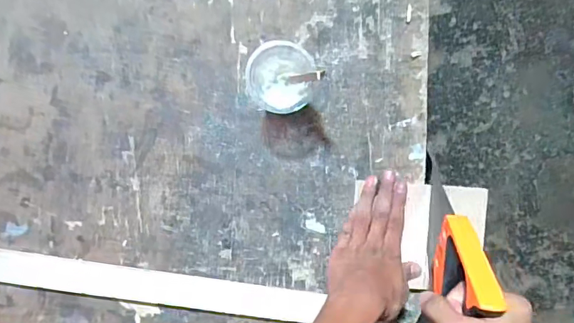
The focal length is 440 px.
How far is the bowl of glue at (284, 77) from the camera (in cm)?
50.3
